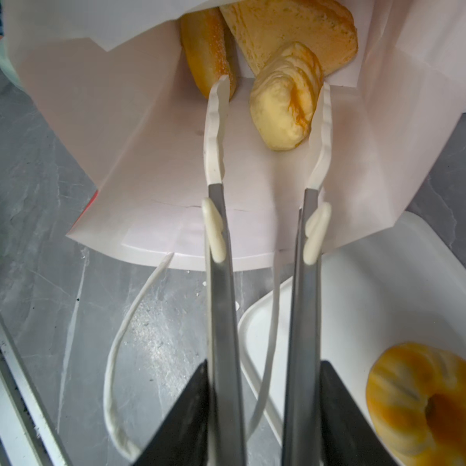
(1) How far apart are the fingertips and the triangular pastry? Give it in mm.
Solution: The triangular pastry lies roughly 250 mm from the fingertips.
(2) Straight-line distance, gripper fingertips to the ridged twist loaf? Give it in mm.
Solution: Right now, the ridged twist loaf is 178 mm from the gripper tips.
